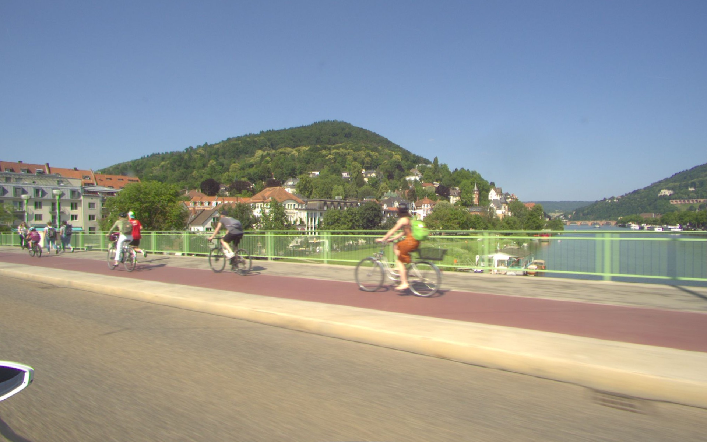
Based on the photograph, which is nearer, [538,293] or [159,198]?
[538,293]

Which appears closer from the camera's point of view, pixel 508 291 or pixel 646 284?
pixel 508 291

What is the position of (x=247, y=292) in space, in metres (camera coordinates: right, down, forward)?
(-2.16, 1.26, 7.31)

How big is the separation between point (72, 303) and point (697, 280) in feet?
40.6

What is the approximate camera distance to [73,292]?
864 cm

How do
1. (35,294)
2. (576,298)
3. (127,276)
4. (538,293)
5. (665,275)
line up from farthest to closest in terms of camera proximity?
(127,276)
(35,294)
(665,275)
(538,293)
(576,298)

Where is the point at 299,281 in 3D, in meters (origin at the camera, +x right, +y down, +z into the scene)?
(-1.30, 1.22, 8.59)

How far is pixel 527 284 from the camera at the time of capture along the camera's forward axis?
7600 mm

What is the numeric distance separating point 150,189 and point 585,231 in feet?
225

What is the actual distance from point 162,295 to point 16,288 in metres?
4.93

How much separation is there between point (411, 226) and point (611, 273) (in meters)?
4.68

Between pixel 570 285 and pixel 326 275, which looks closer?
pixel 570 285

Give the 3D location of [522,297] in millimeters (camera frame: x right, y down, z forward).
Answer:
(2963, 1179, 6361)

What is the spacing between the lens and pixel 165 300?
7258mm

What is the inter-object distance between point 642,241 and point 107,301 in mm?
11149

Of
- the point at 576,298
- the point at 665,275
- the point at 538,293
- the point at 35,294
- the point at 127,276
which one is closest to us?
the point at 576,298

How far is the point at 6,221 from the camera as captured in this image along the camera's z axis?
221ft

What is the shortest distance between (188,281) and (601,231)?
9412 millimetres

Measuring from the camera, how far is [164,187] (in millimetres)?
66286

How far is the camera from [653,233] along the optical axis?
730 cm

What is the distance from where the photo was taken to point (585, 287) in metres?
7.25

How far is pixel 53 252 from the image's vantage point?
18537 millimetres

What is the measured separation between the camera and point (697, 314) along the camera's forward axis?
5.19 m
